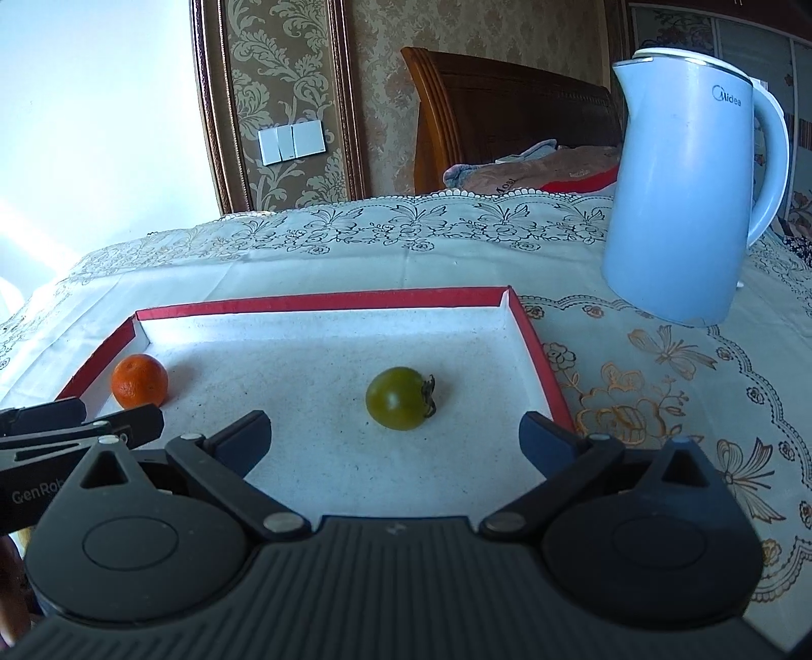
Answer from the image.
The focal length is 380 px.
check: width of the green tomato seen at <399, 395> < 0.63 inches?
no
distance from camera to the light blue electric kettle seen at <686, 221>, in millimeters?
About 230 millimeters.
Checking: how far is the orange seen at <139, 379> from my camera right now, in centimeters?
About 21.0 centimeters from the camera.
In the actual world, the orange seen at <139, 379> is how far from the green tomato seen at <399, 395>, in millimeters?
About 174 millimeters apart.
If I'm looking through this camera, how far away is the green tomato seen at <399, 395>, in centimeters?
I'd say 18.6 centimeters.
